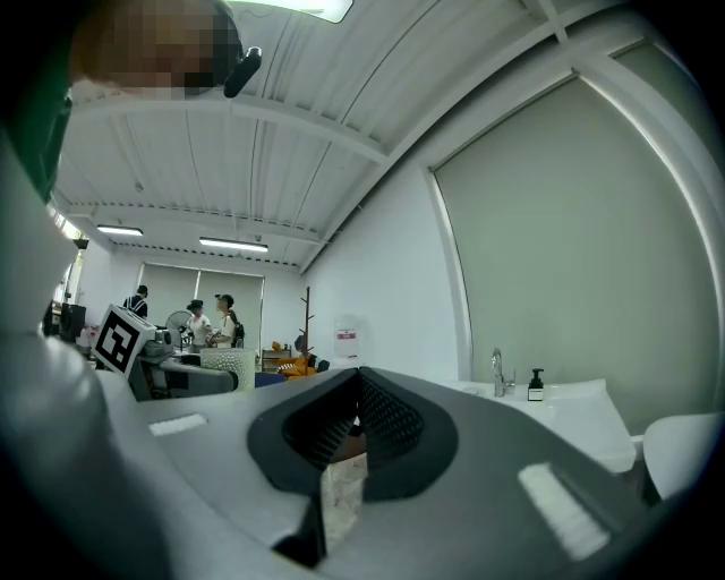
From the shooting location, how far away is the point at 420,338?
5.061 feet

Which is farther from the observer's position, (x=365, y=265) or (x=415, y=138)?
(x=365, y=265)

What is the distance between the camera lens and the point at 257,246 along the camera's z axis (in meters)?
3.397

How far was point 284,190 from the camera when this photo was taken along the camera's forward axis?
2470 mm

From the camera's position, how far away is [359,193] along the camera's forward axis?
2.374 m

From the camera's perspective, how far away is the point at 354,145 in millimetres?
1565

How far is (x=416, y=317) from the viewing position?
161.7cm

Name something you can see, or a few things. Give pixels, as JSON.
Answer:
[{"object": "counter", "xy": [577, 409]}]

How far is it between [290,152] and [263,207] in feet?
4.444

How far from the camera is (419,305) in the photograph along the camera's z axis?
63.08 inches

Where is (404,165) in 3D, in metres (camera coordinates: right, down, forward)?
(0.563, -1.529, 1.878)

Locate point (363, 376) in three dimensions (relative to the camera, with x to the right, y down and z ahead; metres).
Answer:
(0.001, 0.055, 0.096)

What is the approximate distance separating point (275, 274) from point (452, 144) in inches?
207.95

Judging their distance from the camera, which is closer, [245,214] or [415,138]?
[415,138]

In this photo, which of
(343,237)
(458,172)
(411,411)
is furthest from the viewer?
(343,237)

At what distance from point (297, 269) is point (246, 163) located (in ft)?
12.115

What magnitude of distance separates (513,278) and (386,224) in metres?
1.563

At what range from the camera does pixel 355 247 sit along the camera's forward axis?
109.01 inches
